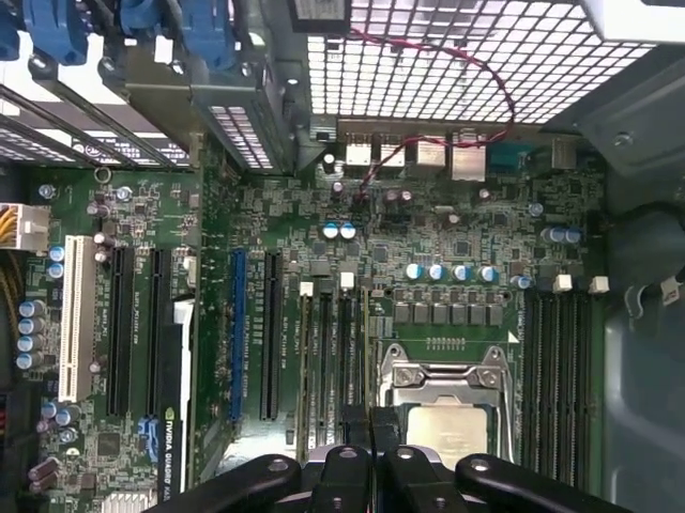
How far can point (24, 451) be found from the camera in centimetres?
21.4

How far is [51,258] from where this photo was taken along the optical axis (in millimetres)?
221

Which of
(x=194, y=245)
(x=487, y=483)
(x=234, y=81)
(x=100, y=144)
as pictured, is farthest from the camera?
(x=194, y=245)

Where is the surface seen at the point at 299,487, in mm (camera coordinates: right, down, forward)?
(-10, 56, 104)

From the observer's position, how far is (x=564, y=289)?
222 mm

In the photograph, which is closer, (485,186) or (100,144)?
(100,144)

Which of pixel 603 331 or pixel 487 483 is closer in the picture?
pixel 487 483

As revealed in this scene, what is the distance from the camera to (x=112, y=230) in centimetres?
22.9

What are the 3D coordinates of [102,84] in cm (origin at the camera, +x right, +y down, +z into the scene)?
(-7.5, -5.6, 13.1)

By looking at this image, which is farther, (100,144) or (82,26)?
(100,144)

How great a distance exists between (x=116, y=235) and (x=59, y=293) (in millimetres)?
42

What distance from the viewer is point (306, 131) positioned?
21.9 centimetres

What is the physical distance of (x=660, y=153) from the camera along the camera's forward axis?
6.50 inches

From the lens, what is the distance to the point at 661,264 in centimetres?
20.1

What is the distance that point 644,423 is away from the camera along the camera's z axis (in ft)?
0.694

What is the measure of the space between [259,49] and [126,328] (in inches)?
6.60

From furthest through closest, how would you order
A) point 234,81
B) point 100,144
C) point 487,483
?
point 100,144 → point 234,81 → point 487,483

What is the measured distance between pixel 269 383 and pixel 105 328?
0.094m

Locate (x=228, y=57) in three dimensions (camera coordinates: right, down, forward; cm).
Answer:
(-3.2, -5.8, 11.9)

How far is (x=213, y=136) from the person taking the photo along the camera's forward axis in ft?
0.556

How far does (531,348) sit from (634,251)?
0.073 meters

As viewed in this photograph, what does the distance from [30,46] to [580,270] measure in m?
0.258
